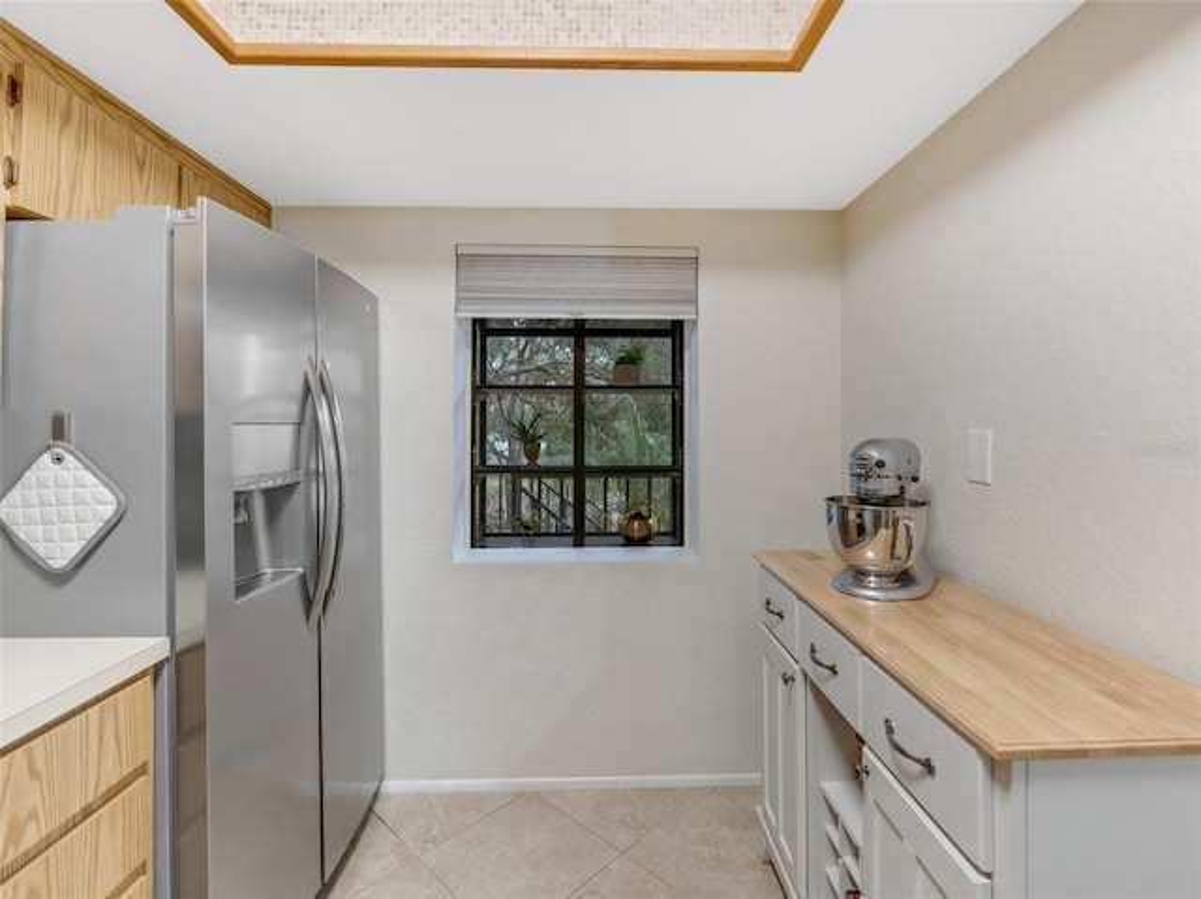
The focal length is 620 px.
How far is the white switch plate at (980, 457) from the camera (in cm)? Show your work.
Edge pixels: (980, 428), (980, 484)
True size ≈ 13.9 cm
Size in the image = 484 − 428 = 56 px
Depth = focal length × true size / size in the image = 620 × 13.9 / 56 = 153.9 cm
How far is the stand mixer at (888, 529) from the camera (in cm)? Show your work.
Edge pixels: (872, 438), (887, 600)
True size ≈ 38.9 cm
Size in the image = √((887 − 872)² + (600 − 438)²) = 163 px
Depth = focal length × true size / size in the image = 620 × 38.9 / 163 = 148.0 cm
